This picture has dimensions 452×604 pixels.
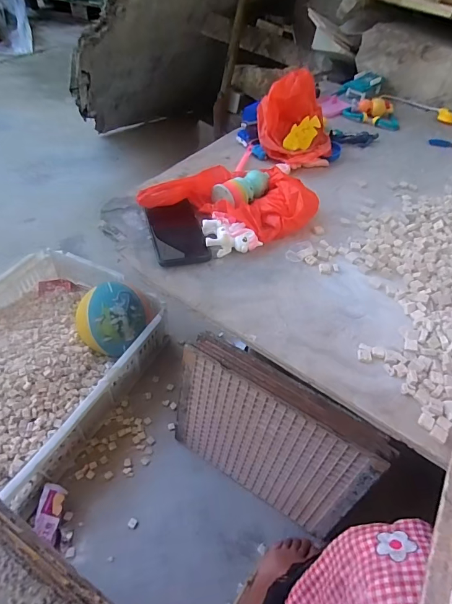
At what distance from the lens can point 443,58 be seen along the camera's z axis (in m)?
0.971

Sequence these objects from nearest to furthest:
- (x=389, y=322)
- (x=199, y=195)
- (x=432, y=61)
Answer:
(x=389, y=322)
(x=199, y=195)
(x=432, y=61)

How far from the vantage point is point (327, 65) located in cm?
118.7

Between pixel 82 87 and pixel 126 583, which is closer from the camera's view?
pixel 126 583

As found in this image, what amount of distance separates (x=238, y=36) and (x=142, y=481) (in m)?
1.304

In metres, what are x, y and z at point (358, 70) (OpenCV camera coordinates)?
(0.376, -0.658, 1.081)

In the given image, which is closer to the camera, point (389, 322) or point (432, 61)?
point (389, 322)

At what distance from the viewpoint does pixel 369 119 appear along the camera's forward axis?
92.5 centimetres

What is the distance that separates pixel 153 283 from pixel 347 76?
3.353ft

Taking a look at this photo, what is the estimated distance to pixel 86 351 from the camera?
2.924 ft

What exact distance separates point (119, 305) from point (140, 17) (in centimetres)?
105.1

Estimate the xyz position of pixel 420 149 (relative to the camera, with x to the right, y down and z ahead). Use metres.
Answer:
(0.445, -0.349, 0.868)

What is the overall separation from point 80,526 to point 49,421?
0.220 m

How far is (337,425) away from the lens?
57.6 cm

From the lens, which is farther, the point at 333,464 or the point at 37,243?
the point at 37,243

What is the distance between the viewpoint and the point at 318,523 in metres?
0.733

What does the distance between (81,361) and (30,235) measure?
2.524ft

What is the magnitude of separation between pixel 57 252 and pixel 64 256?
0.022m

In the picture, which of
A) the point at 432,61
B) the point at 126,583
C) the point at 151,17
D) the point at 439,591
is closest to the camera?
the point at 439,591

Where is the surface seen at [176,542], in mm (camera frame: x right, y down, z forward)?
(-96, 469, 742)

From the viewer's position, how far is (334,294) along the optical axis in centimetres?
54.3

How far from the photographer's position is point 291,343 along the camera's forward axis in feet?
1.574

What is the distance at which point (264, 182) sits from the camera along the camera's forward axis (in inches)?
25.64
